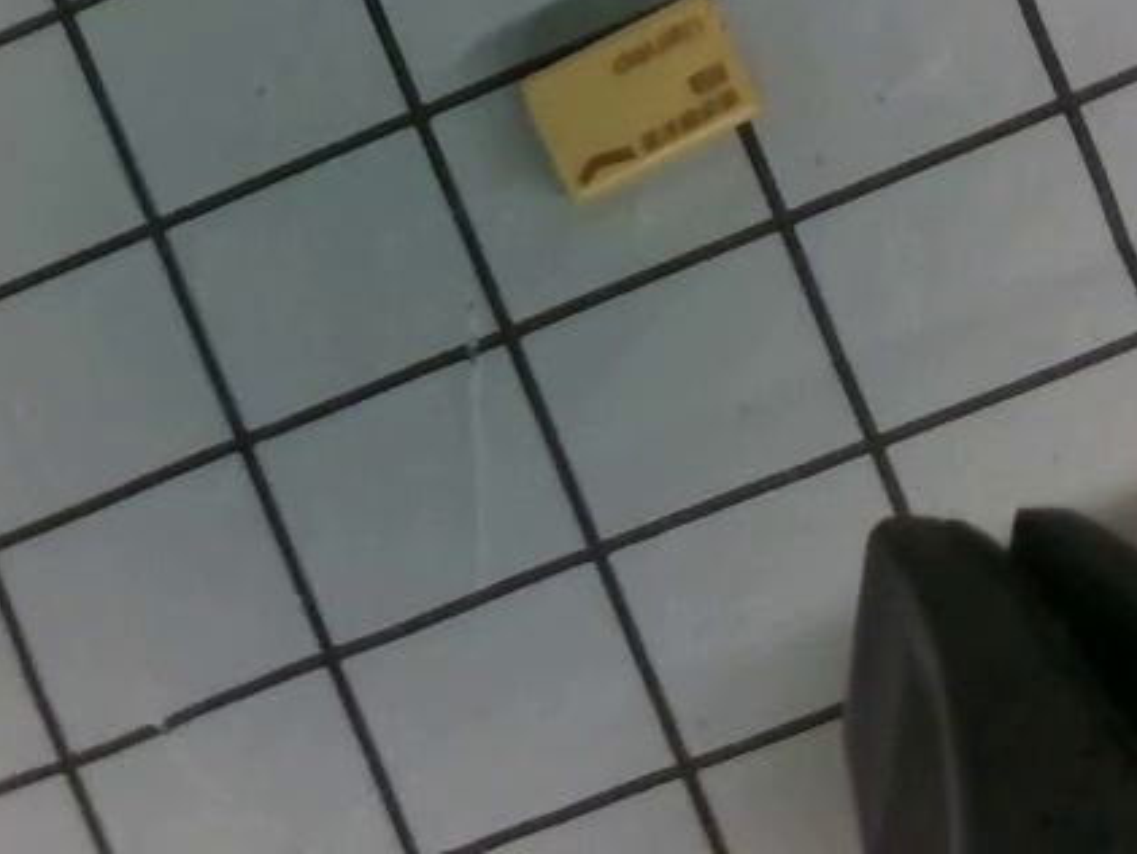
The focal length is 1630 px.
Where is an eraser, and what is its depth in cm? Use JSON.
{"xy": [646, 93], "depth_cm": 26.8}
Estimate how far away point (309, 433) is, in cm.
28.5
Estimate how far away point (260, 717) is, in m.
0.288
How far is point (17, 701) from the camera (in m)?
0.291
